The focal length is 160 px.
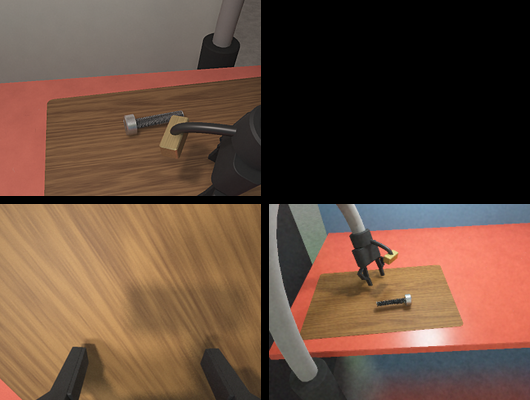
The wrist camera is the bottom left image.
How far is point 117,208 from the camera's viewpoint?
0.091 m

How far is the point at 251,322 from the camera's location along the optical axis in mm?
116

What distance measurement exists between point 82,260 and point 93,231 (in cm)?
1.8

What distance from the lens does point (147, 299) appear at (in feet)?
0.342

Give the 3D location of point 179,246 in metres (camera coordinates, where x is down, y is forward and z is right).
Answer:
(-0.035, 0.099, 0.031)

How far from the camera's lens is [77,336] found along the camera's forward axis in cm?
10.5

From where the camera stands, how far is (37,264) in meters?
0.093

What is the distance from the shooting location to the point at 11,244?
9.0cm

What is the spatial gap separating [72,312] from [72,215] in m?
0.056

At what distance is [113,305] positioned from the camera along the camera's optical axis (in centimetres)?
10.3

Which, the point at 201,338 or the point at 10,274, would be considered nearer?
the point at 10,274

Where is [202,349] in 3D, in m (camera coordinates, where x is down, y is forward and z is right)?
(0.035, 0.116, 0.053)

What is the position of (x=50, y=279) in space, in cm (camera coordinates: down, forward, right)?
(-1.3, 9.6, -4.8)

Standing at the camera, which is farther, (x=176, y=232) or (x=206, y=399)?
(x=206, y=399)

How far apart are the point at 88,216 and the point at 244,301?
0.381 ft

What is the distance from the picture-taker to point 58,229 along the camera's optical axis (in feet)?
0.297

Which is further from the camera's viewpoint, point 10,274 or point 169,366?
point 169,366

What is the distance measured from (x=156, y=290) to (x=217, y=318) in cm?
4.9

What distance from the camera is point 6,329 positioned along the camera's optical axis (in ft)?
0.326

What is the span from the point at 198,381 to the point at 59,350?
0.341ft

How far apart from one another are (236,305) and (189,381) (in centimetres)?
6.5
